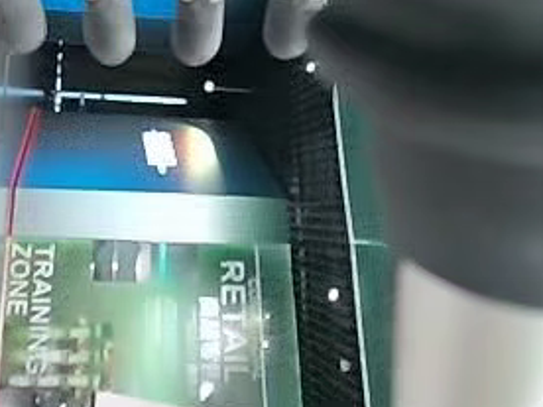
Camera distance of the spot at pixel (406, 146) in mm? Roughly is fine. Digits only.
79

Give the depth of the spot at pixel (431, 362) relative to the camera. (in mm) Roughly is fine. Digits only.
103

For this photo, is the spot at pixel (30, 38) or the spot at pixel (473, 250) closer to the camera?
spot at pixel (473, 250)

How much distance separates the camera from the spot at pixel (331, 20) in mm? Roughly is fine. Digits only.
79

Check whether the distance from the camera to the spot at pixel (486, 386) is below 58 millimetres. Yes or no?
no

